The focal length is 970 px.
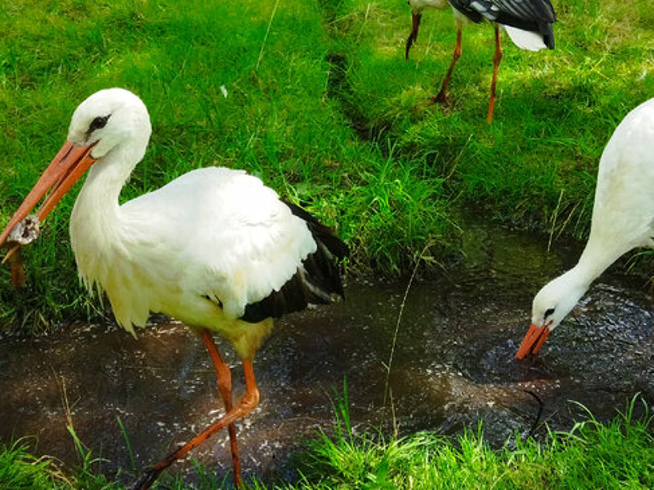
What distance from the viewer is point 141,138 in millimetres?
2913

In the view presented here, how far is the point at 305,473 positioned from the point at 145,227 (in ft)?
3.36

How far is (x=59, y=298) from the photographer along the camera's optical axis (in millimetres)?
4197

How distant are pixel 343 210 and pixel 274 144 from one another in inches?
22.9

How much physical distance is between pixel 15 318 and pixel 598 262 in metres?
2.45

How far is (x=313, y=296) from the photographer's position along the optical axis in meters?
3.44

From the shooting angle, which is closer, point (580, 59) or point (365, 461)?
point (365, 461)

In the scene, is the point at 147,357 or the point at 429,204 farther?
the point at 429,204

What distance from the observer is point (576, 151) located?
16.6ft

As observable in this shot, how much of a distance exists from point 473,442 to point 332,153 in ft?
7.27

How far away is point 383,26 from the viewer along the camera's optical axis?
6721 mm

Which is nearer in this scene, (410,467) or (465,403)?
(410,467)

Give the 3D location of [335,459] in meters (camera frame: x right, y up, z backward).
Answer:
(0.02, -0.69, -3.15)

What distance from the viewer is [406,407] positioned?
3689 millimetres

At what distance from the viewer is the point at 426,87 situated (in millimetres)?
5968

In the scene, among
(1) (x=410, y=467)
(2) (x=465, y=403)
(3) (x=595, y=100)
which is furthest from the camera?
(3) (x=595, y=100)

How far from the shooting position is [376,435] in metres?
3.49

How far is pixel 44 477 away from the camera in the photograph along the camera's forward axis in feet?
9.89

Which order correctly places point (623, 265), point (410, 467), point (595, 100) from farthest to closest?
point (595, 100)
point (623, 265)
point (410, 467)

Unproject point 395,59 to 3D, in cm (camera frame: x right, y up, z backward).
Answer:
(44, 121, -628)

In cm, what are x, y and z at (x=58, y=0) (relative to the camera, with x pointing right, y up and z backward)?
(-189, 172, -672)

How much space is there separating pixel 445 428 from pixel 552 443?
0.46 meters

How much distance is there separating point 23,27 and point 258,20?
1536 mm
